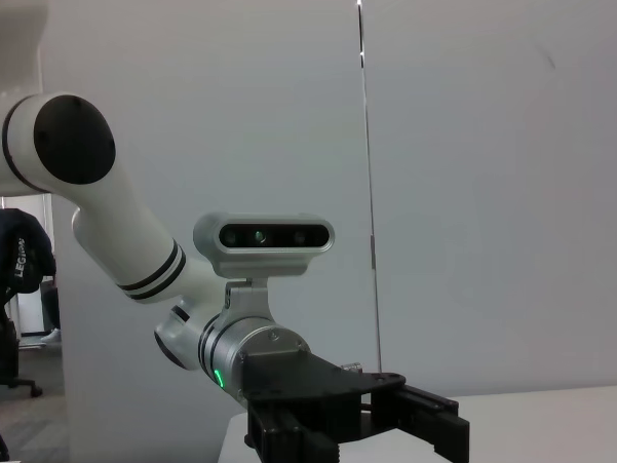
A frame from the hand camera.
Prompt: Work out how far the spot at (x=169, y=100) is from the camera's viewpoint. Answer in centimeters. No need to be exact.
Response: ~78 centimeters

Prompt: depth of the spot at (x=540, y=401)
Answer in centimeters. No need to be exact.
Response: ~76 centimeters

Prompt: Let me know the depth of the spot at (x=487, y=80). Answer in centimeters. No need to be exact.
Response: ~79 centimeters

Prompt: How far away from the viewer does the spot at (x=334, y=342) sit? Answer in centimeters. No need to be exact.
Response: ~80 centimeters

